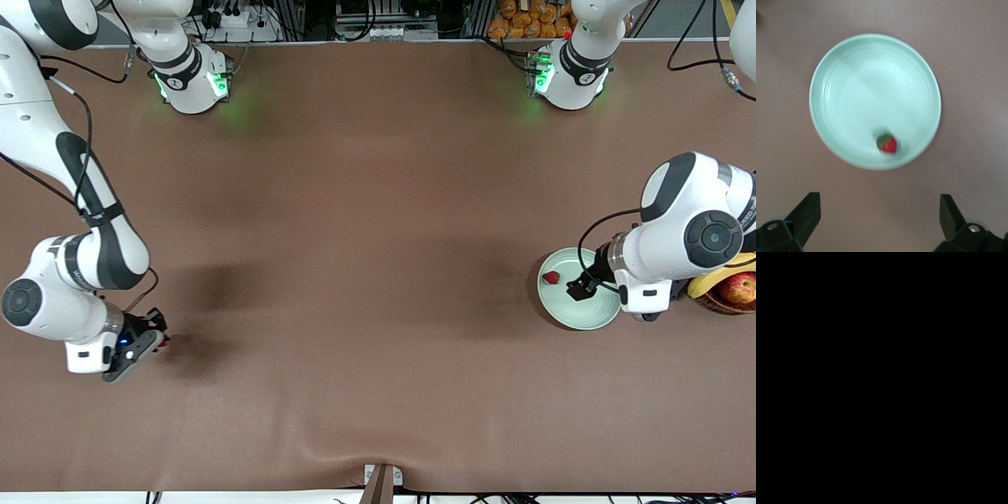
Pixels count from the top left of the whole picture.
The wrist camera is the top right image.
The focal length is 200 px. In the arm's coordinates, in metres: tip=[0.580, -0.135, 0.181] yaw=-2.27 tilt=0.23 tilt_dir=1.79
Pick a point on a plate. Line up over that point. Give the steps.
Plate: at (865, 89)
Where the gripper would land: (901, 138)
Offset right in the image ~ -0.054 m
Offset up in the image ~ 0.079 m
Image right, in the arm's axes = (cos(yaw), sin(yaw)) = (cos(-2.27), sin(-2.27)) = (-0.644, -0.765)
Image up, in the arm's axes = (-sin(yaw), cos(yaw)) = (0.765, -0.644)
Move = offset right * image right + offset up * image up = -0.054 * (-0.644, -0.765) + 0.079 * (0.765, -0.644) = (0.095, -0.010) m
Target = tip + move = (0.580, -0.135) + (0.095, -0.010) = (0.675, -0.145) m
Distance to move = sqrt(0.095**2 + (-0.010)**2) = 0.096 m
Lined up before the move (within 0.02 m)? 0.096 >= 0.02, so no
